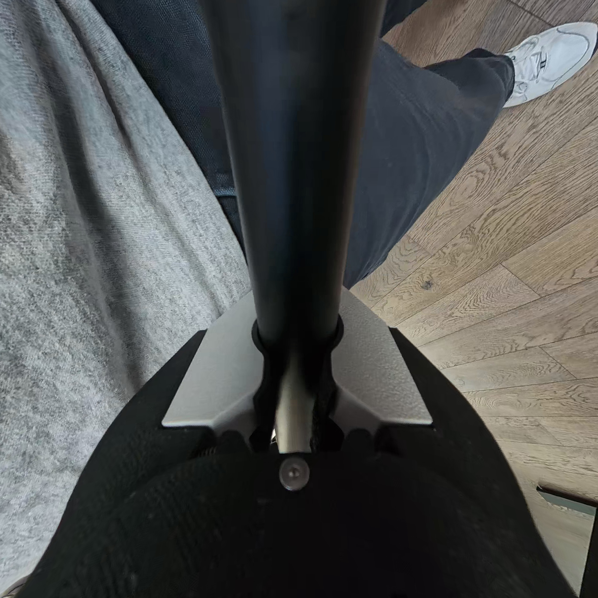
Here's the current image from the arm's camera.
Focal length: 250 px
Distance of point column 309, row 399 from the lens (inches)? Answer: 3.9 inches
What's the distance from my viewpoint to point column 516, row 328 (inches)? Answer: 37.1 inches
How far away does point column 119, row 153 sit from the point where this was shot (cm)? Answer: 10.4 centimetres
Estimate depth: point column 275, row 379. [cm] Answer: 9.4 centimetres
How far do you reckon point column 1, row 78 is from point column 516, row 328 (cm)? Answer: 126.8 centimetres
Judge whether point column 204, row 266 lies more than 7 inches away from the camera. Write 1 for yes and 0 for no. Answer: 0
